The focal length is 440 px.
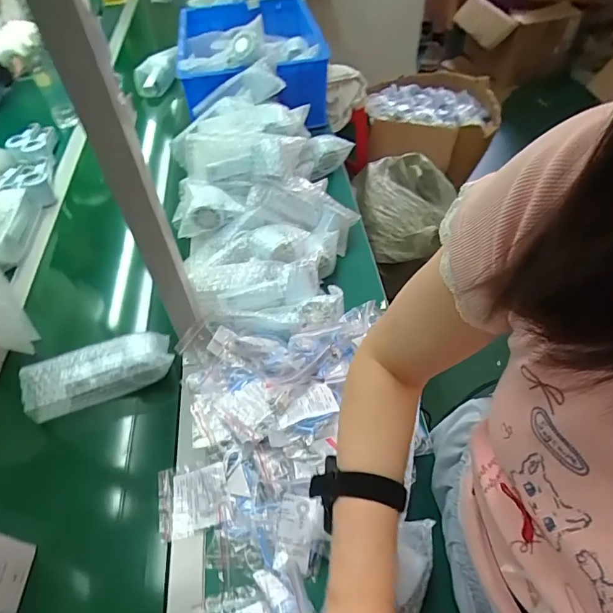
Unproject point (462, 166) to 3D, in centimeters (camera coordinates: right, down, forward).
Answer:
(57.4, -51.7, 169.0)

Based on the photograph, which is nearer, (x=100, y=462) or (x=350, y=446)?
(x=350, y=446)

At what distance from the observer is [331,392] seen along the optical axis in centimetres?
57.1

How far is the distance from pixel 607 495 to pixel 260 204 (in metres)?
0.623

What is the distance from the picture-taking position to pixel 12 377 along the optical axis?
28.18 inches

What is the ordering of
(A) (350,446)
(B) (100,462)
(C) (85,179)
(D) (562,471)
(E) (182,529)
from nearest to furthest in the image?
(D) (562,471) < (A) (350,446) < (E) (182,529) < (B) (100,462) < (C) (85,179)

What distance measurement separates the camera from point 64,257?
4.798ft

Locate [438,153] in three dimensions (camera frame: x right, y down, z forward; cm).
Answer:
(46.3, -54.0, 161.0)

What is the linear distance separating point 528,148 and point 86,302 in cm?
107.6

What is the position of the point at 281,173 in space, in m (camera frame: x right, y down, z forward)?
(-0.044, -0.220, 0.736)

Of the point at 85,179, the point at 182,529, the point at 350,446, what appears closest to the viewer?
the point at 350,446

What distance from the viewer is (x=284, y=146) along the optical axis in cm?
73.3

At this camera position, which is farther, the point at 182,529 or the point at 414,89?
the point at 414,89

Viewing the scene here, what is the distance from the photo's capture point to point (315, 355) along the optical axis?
589 mm

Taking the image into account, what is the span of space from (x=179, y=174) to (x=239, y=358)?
0.539m

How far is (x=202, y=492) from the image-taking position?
0.531 metres

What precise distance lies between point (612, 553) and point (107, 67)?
488 millimetres

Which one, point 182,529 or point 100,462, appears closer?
point 182,529

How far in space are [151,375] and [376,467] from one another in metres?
0.394

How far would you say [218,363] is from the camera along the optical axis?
62.9cm

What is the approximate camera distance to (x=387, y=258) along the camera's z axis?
1319mm

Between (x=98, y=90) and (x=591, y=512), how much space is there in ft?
1.565

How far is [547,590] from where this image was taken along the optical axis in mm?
271
